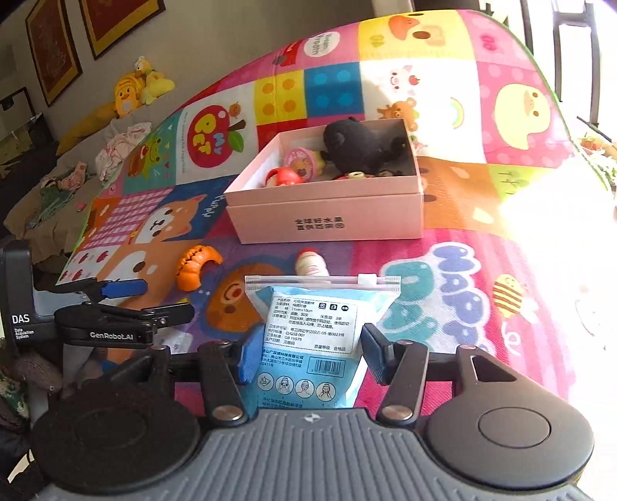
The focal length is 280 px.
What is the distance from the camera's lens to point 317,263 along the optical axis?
0.241m

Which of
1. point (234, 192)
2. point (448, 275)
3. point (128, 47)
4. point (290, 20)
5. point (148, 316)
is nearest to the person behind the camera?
point (148, 316)

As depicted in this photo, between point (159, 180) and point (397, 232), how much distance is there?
0.537 meters

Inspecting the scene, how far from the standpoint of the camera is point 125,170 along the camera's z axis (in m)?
0.601

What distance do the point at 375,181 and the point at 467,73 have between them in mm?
326

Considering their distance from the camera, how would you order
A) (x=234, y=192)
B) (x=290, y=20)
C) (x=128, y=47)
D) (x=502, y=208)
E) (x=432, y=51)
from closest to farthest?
(x=234, y=192) < (x=502, y=208) < (x=432, y=51) < (x=290, y=20) < (x=128, y=47)

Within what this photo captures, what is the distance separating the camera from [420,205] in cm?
24.3

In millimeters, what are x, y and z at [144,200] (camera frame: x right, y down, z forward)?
(-372, -132, 554)

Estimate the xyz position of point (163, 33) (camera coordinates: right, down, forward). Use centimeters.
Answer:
(-79.6, -121.2, 102.0)

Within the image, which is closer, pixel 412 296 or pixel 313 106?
pixel 412 296

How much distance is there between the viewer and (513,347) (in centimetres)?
16.2

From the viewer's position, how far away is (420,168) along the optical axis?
1.225 feet

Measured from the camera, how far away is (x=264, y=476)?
0.039 meters

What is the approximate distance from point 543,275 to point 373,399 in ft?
0.681

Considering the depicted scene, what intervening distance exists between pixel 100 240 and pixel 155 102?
1.046 metres

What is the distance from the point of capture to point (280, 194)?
270 mm

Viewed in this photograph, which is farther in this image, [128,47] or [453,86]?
[128,47]

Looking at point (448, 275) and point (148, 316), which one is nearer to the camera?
point (148, 316)

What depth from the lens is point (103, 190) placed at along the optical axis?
0.621 meters

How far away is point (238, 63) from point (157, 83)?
43.0cm

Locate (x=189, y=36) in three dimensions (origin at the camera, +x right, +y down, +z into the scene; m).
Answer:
(-0.624, -1.140, 1.030)

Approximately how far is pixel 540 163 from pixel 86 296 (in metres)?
0.642

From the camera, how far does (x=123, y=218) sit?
0.523 meters
